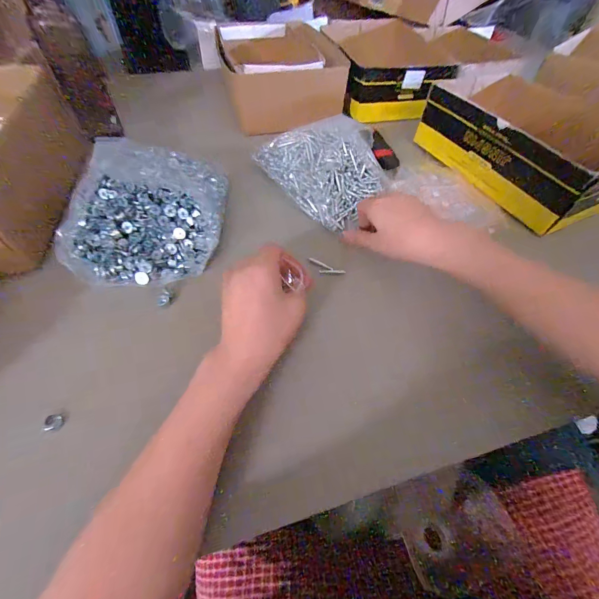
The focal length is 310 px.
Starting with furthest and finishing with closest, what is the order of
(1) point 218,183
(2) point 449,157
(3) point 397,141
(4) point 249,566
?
(3) point 397,141, (2) point 449,157, (1) point 218,183, (4) point 249,566

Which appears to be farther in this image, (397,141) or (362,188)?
(397,141)

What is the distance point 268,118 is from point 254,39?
25.5 centimetres

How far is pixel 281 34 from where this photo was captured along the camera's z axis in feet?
2.288

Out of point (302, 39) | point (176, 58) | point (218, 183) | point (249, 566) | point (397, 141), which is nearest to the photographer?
point (249, 566)

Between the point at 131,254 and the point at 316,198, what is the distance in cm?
26.5

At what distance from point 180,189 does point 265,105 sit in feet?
1.001

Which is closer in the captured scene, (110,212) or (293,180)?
(110,212)

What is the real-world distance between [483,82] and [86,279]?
0.721 metres

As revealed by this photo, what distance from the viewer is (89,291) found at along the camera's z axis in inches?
14.21

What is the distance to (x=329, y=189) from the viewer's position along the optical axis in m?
0.473

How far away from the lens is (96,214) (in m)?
0.390

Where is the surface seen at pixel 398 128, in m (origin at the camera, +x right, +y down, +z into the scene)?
(0.196, -0.338, 0.604)

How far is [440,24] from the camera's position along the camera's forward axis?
2.518 feet

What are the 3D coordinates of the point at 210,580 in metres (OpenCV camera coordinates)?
(-0.107, 0.338, 0.367)

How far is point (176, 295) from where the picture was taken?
370 millimetres

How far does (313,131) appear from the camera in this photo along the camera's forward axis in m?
0.488

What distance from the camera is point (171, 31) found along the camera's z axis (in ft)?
2.411

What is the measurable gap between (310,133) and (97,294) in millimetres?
386

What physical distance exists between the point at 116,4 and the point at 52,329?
0.770 meters

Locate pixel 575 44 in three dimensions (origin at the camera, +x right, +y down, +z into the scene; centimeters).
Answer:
(64.0, -59.1, 70.9)

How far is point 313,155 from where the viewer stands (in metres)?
0.477

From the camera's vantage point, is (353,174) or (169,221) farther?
(353,174)
